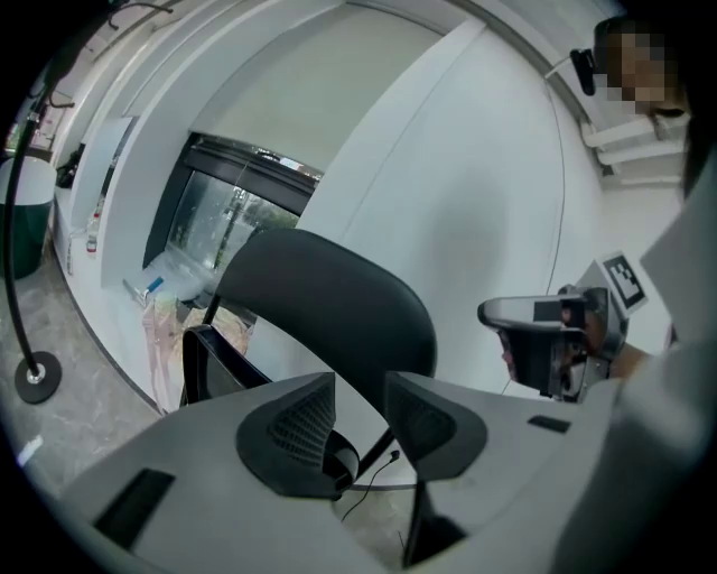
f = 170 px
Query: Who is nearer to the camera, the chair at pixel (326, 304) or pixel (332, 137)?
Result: the chair at pixel (326, 304)
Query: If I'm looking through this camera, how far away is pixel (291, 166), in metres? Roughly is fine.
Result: 0.49 metres
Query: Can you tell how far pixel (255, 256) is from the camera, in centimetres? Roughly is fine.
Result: 29 centimetres
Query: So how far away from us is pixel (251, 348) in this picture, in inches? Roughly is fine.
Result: 14 inches
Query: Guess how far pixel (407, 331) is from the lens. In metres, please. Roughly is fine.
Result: 0.24 metres
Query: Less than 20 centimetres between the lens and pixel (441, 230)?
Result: nope
